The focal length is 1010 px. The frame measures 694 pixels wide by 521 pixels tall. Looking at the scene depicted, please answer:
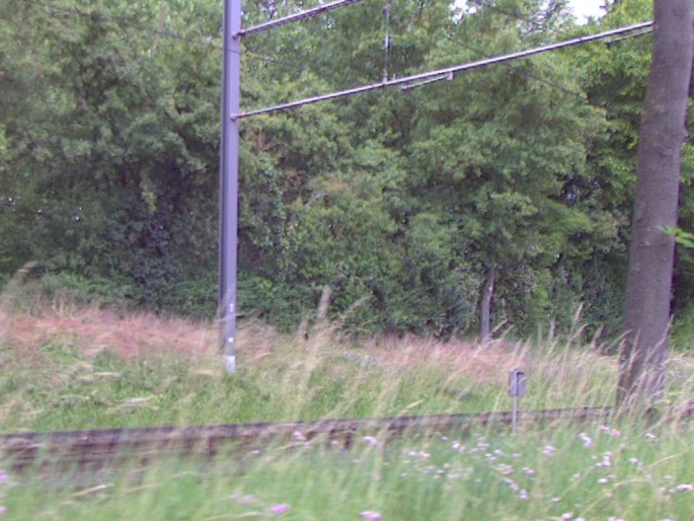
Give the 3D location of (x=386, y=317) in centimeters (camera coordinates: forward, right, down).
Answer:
(2693, 97, 148)

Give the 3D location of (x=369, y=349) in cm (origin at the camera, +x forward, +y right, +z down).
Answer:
(2507, 51, 210)

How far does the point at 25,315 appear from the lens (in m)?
19.0

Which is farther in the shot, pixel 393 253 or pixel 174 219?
pixel 393 253

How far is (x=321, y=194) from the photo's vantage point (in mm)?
25312

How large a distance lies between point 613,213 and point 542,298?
376 cm

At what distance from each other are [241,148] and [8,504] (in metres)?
14.3

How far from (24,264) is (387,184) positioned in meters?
10.3

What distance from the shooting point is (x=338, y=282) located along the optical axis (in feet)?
84.4

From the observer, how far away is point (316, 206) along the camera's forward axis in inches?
990

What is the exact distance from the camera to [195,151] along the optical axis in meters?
21.6

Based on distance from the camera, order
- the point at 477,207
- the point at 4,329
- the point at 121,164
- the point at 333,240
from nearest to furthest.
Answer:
the point at 4,329
the point at 121,164
the point at 333,240
the point at 477,207

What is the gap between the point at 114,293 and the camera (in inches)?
838

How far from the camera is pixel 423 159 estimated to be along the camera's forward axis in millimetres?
29489

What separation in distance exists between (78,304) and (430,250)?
10408mm

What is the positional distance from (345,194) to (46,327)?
379 inches

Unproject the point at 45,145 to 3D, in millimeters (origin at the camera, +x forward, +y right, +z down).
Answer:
(20090, -6164, -2274)

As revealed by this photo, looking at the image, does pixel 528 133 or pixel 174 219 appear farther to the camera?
pixel 528 133

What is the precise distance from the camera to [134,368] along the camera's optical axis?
1767cm

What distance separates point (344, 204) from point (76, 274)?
742cm

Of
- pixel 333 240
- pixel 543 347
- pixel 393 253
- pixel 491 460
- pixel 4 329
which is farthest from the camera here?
pixel 543 347

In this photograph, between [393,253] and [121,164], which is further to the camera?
[393,253]

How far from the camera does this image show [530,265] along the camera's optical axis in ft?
106
